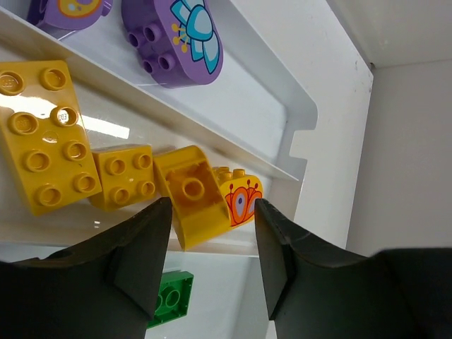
So in this frame, is the gripper off to the right or the left of the green brick seen at column 174, row 289?
Options: right | left
right
is the yellow brick seen at column 44, row 145 on the left of the claw?
Options: No | Yes
Yes
To land on the yellow brick seen at column 44, row 145, should the green brick seen at column 174, row 289 move up or down on screen?
Options: up | down
up
Using the yellow brick seen at column 44, row 145 as the baseline, is the green brick seen at column 174, row 289 farther from the camera or closer to it?
Options: closer | farther
farther
